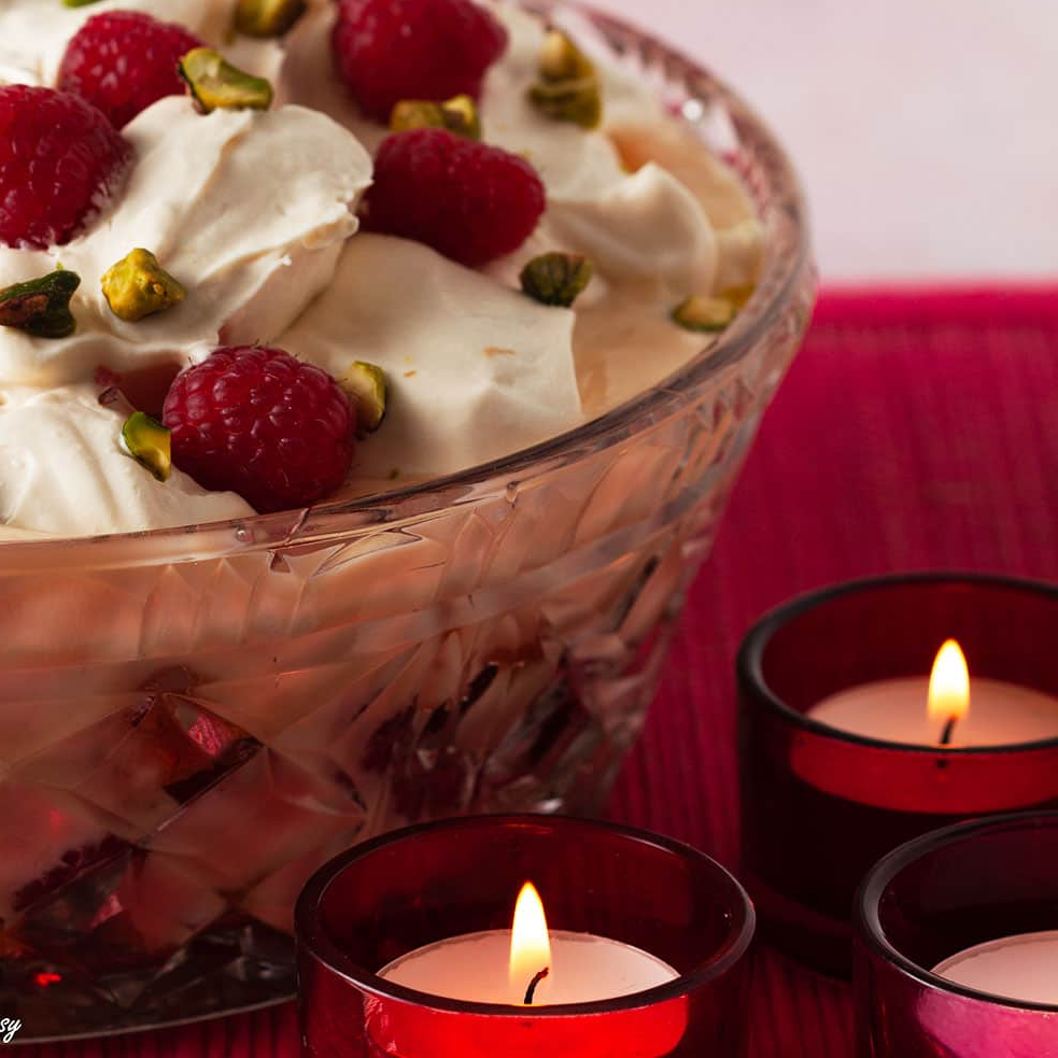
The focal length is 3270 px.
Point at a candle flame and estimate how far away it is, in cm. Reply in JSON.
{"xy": [529, 941], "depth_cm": 38.3}
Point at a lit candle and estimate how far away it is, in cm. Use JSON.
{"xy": [530, 963], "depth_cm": 38.3}
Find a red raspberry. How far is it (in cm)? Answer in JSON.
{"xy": [20, 163], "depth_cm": 40.9}
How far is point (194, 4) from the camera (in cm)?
46.4
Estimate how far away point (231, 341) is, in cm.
41.0
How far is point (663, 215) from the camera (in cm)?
46.4
